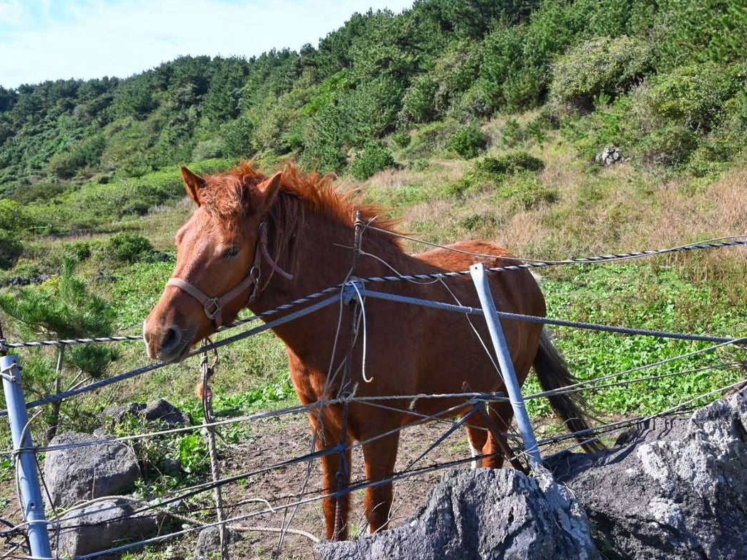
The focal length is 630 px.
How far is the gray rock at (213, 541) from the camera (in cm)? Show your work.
Edge pixels: (194, 557), (240, 533)
Actual size ~ 34.7 cm
Apparent size = sqrt((240 - 194)**2 + (557 - 533)**2) = 52 px
Distance from the camera = focal length * actual size / apparent size = 630 * 34.7 / 52 = 420.4 cm
